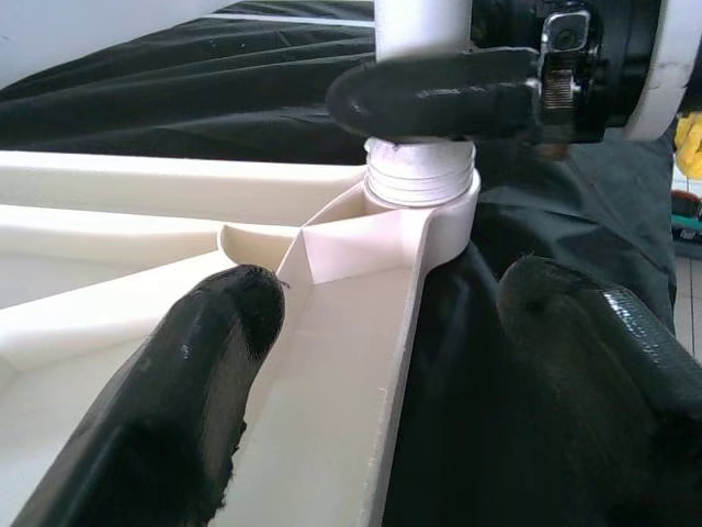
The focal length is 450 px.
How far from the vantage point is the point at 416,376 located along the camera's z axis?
0.20m

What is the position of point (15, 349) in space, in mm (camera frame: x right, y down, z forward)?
(-156, 39, 206)

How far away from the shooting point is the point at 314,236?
206 millimetres

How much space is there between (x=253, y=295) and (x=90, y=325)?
0.515 feet

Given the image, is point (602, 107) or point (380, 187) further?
point (380, 187)

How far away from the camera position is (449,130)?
5.68 inches

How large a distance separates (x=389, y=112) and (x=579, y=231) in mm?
164

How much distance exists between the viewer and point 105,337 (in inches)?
8.02

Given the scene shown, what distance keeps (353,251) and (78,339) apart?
0.13 meters

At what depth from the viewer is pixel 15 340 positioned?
20.6cm

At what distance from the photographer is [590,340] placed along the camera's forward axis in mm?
70

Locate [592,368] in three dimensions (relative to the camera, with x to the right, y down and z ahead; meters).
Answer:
(0.038, 0.016, 0.069)

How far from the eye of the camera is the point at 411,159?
0.618 feet

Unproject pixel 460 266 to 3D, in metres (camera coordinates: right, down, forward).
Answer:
(0.059, 0.001, 0.245)

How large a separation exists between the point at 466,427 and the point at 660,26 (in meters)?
0.14

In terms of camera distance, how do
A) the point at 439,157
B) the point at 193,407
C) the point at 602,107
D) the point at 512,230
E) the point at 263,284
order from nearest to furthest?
the point at 193,407
the point at 263,284
the point at 602,107
the point at 439,157
the point at 512,230

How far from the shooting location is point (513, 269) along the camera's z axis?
10.1 centimetres

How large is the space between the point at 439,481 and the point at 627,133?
0.440 ft

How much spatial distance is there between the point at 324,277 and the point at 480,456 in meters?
0.10

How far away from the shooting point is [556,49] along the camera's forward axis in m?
0.13

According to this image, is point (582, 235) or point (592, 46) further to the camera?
point (582, 235)

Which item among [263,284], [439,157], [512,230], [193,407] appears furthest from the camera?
[512,230]

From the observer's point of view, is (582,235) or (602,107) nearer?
(602,107)
